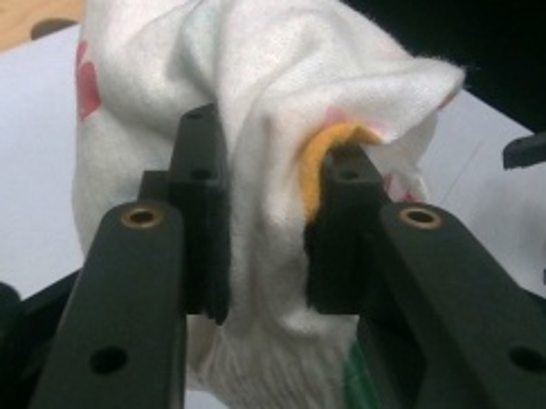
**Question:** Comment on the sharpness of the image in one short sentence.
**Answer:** The image is somewhat soft and grainy, with little fine detail.

**Question:** Which one is more distant from the lens: the point at 526,207 or the cloth at pixel 250,68?
**Answer:** the point at 526,207

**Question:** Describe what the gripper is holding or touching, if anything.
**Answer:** The gripper is holding a bunched-up, mostly white piece of fabric between its black fingers.

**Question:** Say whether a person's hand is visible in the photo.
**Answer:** No, none is visible.

